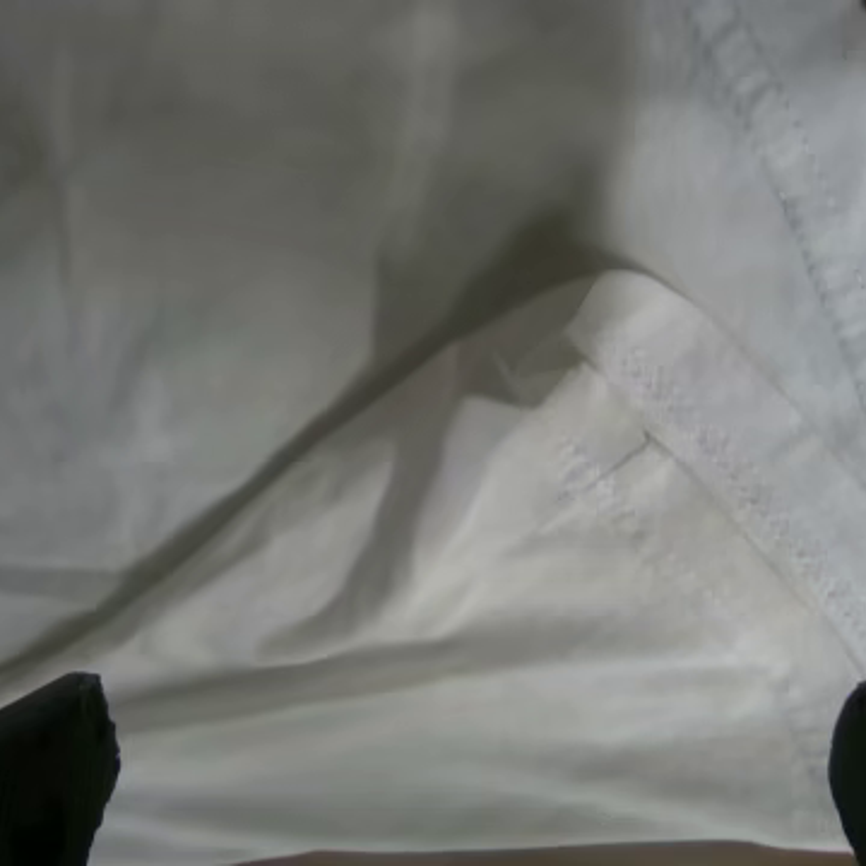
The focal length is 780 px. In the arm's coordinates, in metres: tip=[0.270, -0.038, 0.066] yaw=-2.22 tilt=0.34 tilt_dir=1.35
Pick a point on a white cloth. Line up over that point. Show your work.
White cloth: at (484, 580)
Where the gripper would land: (591, 411)
Offset right in the picture ≈ -0.021 m
Offset up in the picture ≈ -0.053 m
Picture right, in the arm's axes = (cos(yaw), sin(yaw)) = (cos(-2.22), sin(-2.22)) = (-0.605, -0.797)
Picture up, in the arm's axes = (-sin(yaw), cos(yaw)) = (0.797, -0.605)
Move = offset right * picture right + offset up * picture up = -0.021 * (-0.605, -0.797) + (-0.053) * (0.797, -0.605) = (-0.030, 0.049) m
Target = tip + move = (0.270, -0.038) + (-0.030, 0.049) = (0.240, 0.011) m
Length of the move = sqrt((-0.030)^2 + 0.049^2) = 0.057 m
Already lined up (within 0.02 m)? 0.057 >= 0.02, so no
